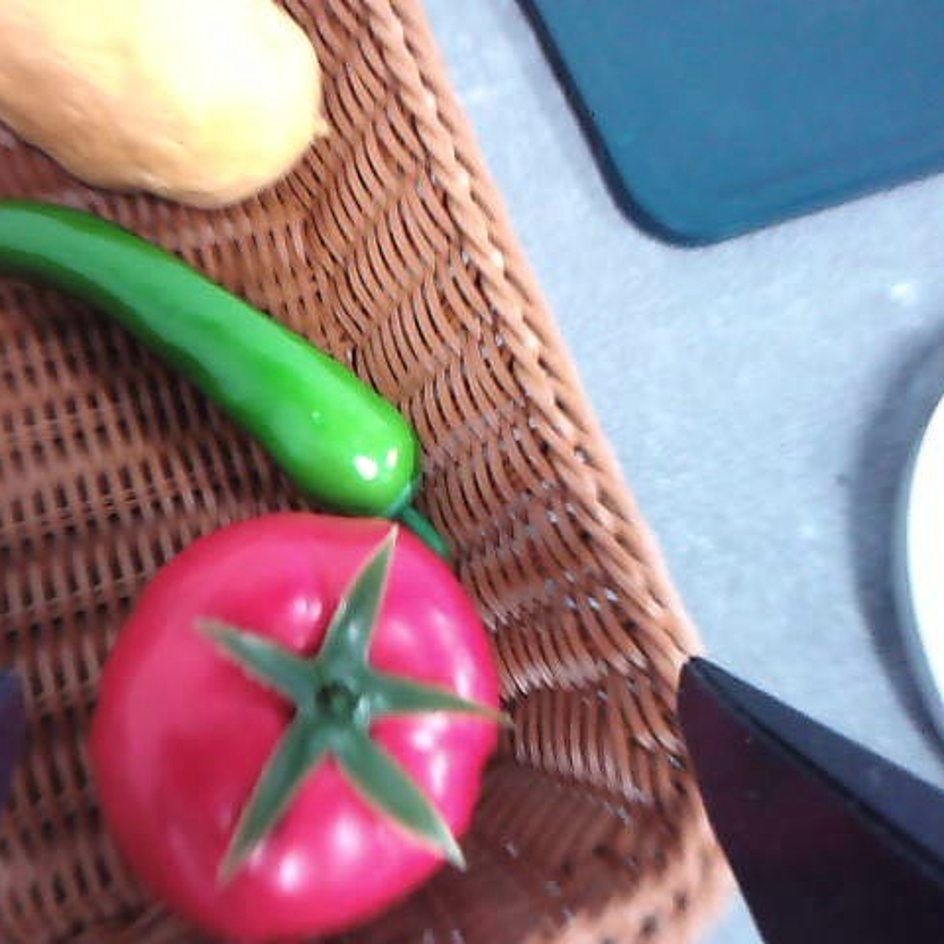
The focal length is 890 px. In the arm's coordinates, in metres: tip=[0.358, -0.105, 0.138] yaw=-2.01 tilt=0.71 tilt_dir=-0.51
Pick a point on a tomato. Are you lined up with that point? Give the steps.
Tomato: pixel (295, 730)
Spot straight below the gripper: (348, 711)
Gap right in the picture: about -0.009 m
Gap up in the picture: about -0.003 m
Picture right, in the arm's axes = (cos(yaw), sin(yaw)) = (cos(-2.01), sin(-2.01)) = (-0.425, -0.905)
Picture up, in the arm's axes = (-sin(yaw), cos(yaw)) = (0.905, -0.425)
Move = gap right * picture right + gap up * picture up = -0.009 * (-0.425, -0.905) + (-0.003) * (0.905, -0.425) = (0.001, 0.009) m
Target = tip + move = (0.358, -0.105) + (0.001, 0.009) = (0.359, -0.096) m
Length of the move = sqrt(0.001^2 + 0.009^2) = 0.009 m
Lined up (within 0.02 m)? 0.009 < 0.02, so yes
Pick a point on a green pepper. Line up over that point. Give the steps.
Green pepper: pixel (205, 335)
Spot straight below the gripper: (348, 711)
Gap right in the picture: about -0.033 m
Gap up in the picture: about 0.089 m
Picture right, in the arm's axes = (cos(yaw), sin(yaw)) = (cos(-2.01), sin(-2.01)) = (-0.425, -0.905)
Picture up, in the arm's axes = (-sin(yaw), cos(yaw)) = (0.905, -0.425)
Move = gap right * picture right + gap up * picture up = -0.033 * (-0.425, -0.905) + 0.089 * (0.905, -0.425) = (0.095, -0.008) m
Target = tip + move = (0.358, -0.105) + (0.095, -0.008) = (0.453, -0.113) m
Length of the move = sqrt(0.095^2 + (-0.008)^2) = 0.095 m
Lined up before moving (within 0.02 m)? 0.095 >= 0.02, so no
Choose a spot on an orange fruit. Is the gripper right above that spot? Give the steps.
Orange fruit: pixel (134, 89)
Spot straight below the gripper: (348, 711)
Gap right in the picture: about -0.049 m
Gap up in the picture: about 0.138 m
Picture right, in the arm's axes = (cos(yaw), sin(yaw)) = (cos(-2.01), sin(-2.01)) = (-0.425, -0.905)
Picture up, in the arm's axes = (-sin(yaw), cos(yaw)) = (0.905, -0.425)
Move = gap right * picture right + gap up * picture up = -0.049 * (-0.425, -0.905) + 0.138 * (0.905, -0.425) = (0.146, -0.014) m
Target = tip + move = (0.358, -0.105) + (0.146, -0.014) = (0.504, -0.119) m
Length of the move = sqrt(0.146^2 + (-0.014)^2) = 0.147 m
Lined up (within 0.02 m)? 0.147 >= 0.02, so no
